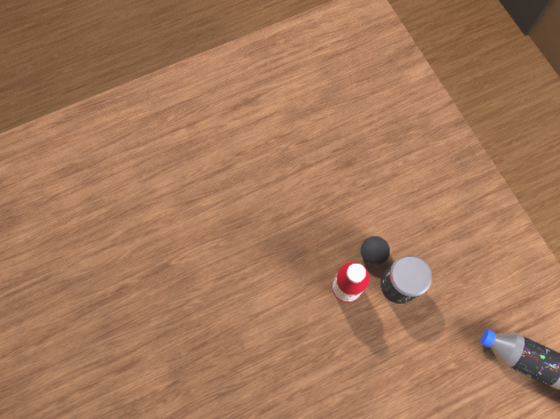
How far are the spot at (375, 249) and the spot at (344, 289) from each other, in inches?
5 inches
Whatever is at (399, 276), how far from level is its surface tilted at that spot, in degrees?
2°
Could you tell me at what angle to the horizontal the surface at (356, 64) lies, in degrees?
0°
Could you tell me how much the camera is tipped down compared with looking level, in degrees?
72°
